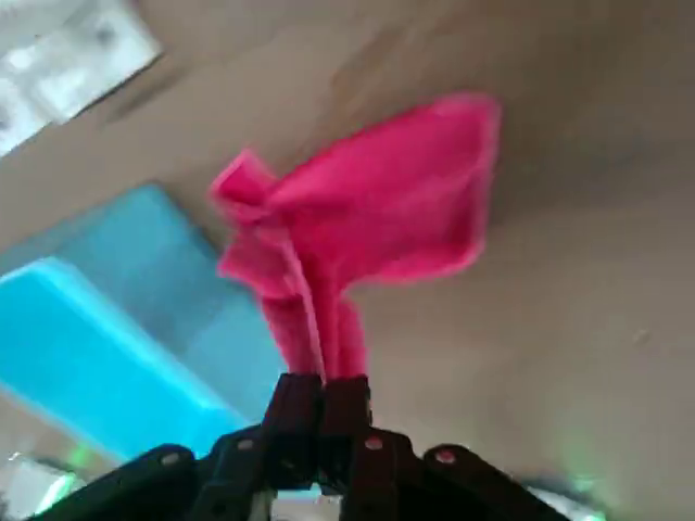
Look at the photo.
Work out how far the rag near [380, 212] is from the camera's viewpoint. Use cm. 26.6
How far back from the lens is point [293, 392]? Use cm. 13.1
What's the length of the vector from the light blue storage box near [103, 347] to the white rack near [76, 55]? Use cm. 33.4
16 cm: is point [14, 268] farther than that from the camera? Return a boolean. true
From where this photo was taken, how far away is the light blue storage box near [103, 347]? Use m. 0.477
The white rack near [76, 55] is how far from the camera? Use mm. 256
